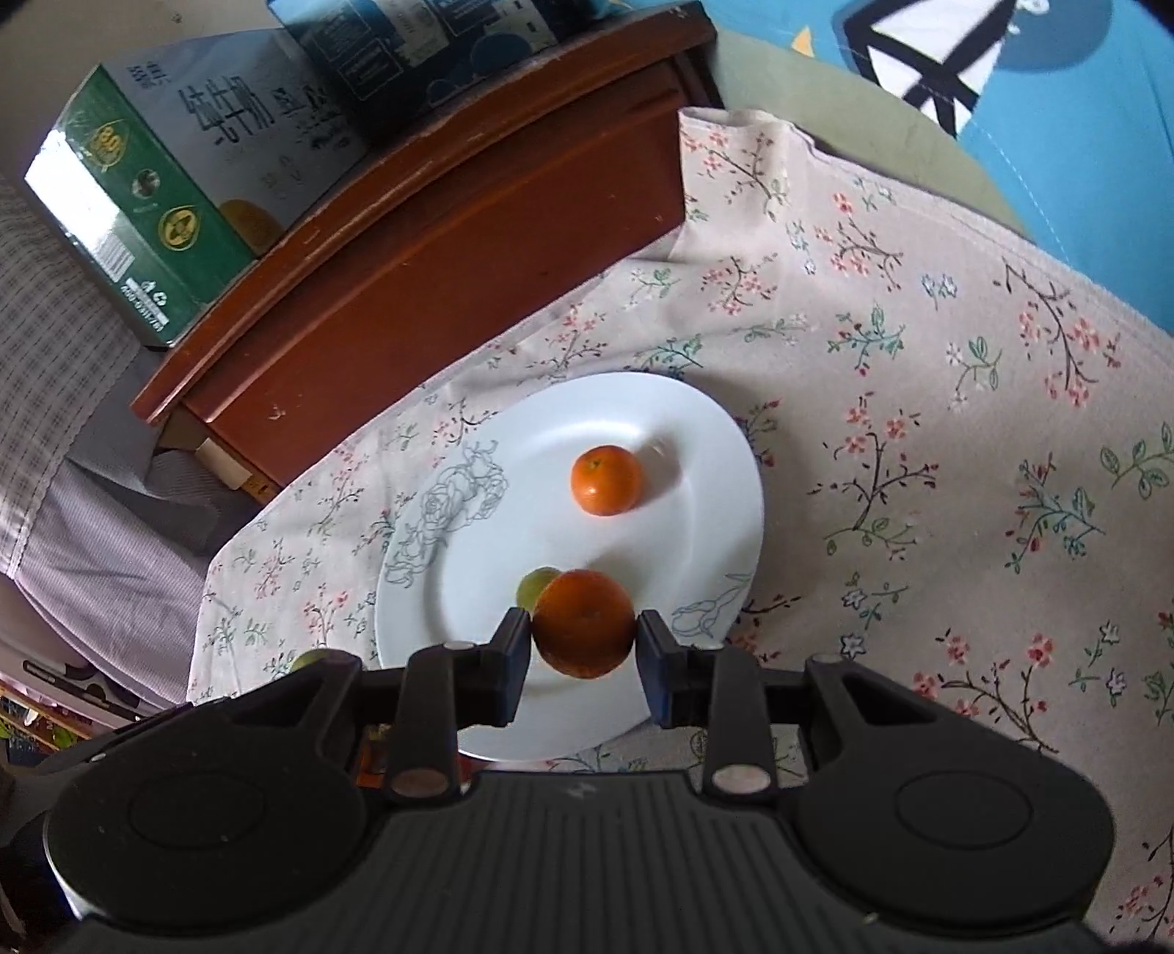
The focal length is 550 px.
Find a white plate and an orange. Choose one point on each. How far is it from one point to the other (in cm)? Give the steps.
White plate: at (495, 514), depth ≈ 29.4 cm
Orange: at (605, 475), depth ≈ 23.9 cm
Difference in the image plane ≈ 6.0 cm
Depth difference = 29.4 - 23.9 = 5.5 cm
Distance = √(difference in the image plane² + depth difference²) = √(6.0² + 5.5²) = 8.1 cm
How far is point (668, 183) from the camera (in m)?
0.323
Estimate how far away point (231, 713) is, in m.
0.064
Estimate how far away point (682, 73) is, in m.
0.268
